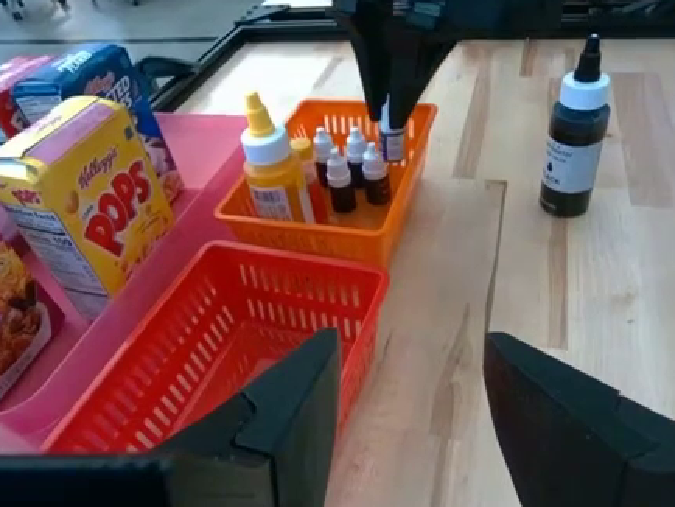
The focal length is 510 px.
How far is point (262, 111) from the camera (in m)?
0.28
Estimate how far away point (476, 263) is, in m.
0.34
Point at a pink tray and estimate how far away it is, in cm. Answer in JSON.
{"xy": [11, 430], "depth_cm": 21.3}
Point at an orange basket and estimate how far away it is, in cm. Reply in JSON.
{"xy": [254, 296], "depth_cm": 30.1}
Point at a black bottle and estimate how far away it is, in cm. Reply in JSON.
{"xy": [582, 111], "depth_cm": 30.5}
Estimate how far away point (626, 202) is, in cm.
36.1
